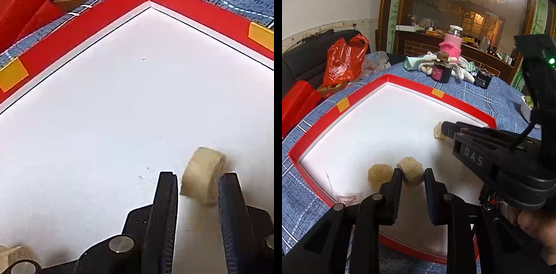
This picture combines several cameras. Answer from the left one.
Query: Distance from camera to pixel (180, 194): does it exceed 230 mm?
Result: No.
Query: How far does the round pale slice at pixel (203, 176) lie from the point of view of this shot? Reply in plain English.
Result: 139 mm from the camera.
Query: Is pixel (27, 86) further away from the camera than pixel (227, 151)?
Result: Yes.
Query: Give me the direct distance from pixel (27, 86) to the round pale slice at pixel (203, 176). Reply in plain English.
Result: About 164 mm apart.
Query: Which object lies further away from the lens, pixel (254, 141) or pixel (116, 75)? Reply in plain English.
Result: Pixel (116, 75).
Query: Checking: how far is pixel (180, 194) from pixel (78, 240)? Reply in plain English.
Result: It's about 58 mm.
